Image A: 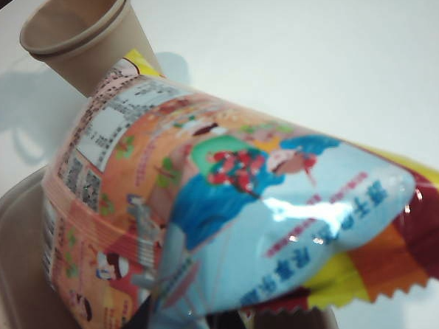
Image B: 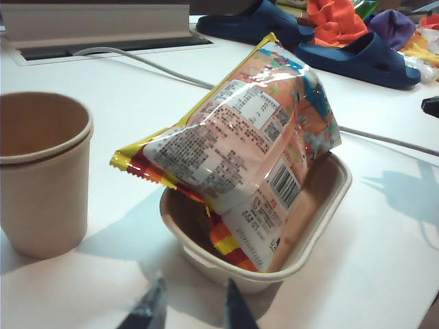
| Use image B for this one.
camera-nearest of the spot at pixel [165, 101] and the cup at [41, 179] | the cup at [41, 179] |
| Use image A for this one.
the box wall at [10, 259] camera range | 14.8 centimetres |
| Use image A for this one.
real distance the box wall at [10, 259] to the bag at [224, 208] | 12.8 centimetres |
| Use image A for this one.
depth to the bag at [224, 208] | 6.5 centimetres |
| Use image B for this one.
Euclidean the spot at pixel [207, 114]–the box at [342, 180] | 15.1 centimetres |
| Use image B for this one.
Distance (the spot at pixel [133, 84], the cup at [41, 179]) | 32.5 centimetres |
